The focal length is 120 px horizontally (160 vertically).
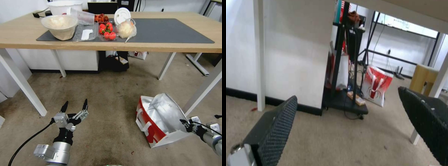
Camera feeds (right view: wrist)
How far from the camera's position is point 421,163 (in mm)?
812

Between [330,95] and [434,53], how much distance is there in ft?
10.002

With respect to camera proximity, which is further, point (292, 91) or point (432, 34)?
point (432, 34)

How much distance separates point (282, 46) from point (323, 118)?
0.489 metres

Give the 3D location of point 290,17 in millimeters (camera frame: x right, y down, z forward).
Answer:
(-295, -313, 768)

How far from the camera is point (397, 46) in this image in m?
2.899

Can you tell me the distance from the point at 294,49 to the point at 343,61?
43.4 cm

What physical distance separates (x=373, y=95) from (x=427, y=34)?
86.89 inches

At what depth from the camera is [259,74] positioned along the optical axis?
76.5 cm

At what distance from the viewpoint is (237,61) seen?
2.735 ft

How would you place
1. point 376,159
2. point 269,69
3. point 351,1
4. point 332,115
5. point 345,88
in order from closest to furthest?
point 351,1 < point 376,159 < point 269,69 < point 332,115 < point 345,88

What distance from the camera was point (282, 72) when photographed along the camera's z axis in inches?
33.86

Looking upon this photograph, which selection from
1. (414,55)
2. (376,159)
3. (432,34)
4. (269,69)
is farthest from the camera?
(414,55)

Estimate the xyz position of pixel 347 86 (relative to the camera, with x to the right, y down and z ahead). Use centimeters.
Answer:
(10.4, 2.9, 122.0)

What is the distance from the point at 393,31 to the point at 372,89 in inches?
77.29

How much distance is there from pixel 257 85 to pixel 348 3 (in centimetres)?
74.9

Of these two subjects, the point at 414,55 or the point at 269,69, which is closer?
the point at 269,69

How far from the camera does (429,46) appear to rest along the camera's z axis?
2.930 metres

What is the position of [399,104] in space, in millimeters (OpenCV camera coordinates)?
(800, 211, 1554)

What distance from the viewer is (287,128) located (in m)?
0.095

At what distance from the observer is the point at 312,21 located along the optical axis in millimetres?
781

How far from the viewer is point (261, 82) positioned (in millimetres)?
792

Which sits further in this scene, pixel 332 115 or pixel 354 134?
pixel 332 115
